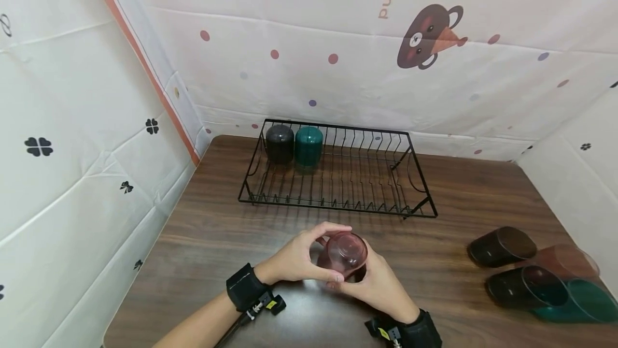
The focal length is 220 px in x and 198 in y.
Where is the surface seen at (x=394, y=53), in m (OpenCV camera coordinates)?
(0.171, -0.262, 0.445)

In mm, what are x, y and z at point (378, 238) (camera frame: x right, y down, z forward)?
(166, 173, 528)

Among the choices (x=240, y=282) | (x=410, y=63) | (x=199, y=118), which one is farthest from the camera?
(x=199, y=118)

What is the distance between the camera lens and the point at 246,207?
56.3 centimetres

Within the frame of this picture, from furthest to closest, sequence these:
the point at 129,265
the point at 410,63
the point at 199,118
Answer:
the point at 199,118, the point at 129,265, the point at 410,63

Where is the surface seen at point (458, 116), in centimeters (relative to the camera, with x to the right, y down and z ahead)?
(39.0, -16.1, 58.0)

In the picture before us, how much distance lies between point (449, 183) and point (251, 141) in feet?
2.011

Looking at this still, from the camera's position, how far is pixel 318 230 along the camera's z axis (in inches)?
15.00

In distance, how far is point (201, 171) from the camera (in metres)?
0.618

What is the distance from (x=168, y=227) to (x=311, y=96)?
0.480 meters

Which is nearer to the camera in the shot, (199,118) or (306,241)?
(306,241)

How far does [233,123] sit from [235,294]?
50.5cm

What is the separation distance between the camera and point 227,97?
58.4cm

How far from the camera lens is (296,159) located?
24.16 inches

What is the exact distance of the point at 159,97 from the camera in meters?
0.460

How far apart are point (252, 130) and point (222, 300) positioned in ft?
1.609

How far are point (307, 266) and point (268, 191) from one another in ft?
0.886

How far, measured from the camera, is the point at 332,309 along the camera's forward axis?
1.410 ft

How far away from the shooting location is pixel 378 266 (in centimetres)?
38.4

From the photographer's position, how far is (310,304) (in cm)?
43.1

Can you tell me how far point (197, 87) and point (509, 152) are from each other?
0.932 meters

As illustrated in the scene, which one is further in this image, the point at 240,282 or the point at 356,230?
the point at 356,230
